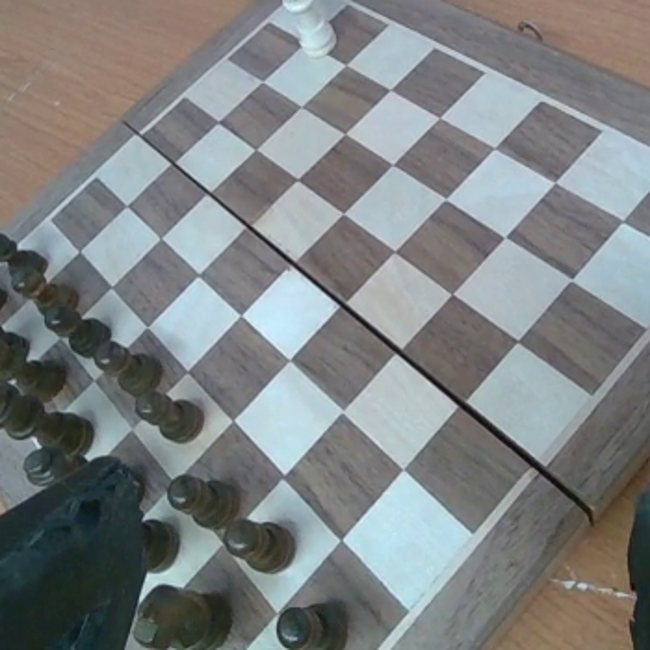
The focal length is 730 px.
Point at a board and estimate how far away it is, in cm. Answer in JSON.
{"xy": [439, 262], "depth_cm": 27.5}
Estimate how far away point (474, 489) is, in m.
0.230
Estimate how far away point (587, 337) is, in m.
0.244
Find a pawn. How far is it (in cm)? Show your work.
Pixel: (264, 546)
Edge pixels: (252, 569), (264, 524)
Size in pixels = √((264 - 252)² + (569 - 524)²) = 47 px
Actual size ≈ 1.4 cm
Distance from the camera = focal length × actual size / size in pixels = 730 × 1.4 / 47 = 21.7 cm
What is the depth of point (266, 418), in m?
0.263
